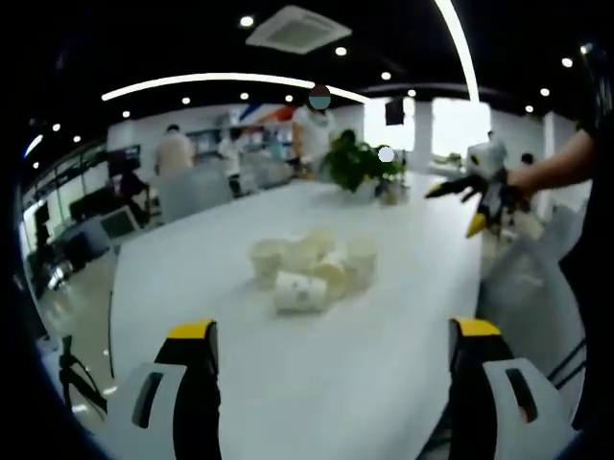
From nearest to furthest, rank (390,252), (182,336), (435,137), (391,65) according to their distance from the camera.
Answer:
(182,336) < (390,252) < (391,65) < (435,137)

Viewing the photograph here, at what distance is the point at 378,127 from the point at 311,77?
7.748 ft

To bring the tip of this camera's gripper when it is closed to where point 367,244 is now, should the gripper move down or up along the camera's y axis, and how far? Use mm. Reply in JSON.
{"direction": "up", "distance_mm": 32}

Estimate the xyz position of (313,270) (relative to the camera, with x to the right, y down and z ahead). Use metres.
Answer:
(-0.025, 0.064, 0.365)

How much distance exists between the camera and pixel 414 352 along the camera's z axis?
25.4 centimetres

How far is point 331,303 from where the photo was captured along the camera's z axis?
36.8cm

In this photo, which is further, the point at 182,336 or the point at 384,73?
the point at 384,73

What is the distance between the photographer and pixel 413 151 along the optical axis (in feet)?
15.853

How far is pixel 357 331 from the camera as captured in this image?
305 mm

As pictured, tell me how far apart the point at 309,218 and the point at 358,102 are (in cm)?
598.6

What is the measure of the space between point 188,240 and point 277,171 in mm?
2268

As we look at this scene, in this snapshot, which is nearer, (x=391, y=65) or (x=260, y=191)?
(x=260, y=191)

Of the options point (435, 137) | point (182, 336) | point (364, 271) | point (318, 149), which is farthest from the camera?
point (435, 137)

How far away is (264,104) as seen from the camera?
4580 mm

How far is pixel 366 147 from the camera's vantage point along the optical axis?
861 mm

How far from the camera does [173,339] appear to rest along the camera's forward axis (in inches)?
2.55

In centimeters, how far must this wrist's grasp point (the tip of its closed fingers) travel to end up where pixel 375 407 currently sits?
18.5

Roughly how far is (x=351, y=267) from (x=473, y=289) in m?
0.286

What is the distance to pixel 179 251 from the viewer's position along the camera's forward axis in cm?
56.0

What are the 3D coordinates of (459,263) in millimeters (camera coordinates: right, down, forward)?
(347, 73, 456)

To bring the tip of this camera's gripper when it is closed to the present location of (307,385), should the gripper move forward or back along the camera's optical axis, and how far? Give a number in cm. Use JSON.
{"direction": "forward", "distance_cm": 9.4}

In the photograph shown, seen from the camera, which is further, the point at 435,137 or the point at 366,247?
the point at 435,137

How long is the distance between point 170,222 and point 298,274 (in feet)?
2.990

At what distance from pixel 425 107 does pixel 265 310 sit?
19.283 feet

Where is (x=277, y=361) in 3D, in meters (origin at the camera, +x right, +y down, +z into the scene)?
(-0.073, 0.186, 0.253)

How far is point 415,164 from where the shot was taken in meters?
4.913

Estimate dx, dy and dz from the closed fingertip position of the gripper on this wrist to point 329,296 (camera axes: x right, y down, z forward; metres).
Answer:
(0.007, 0.062, 0.238)
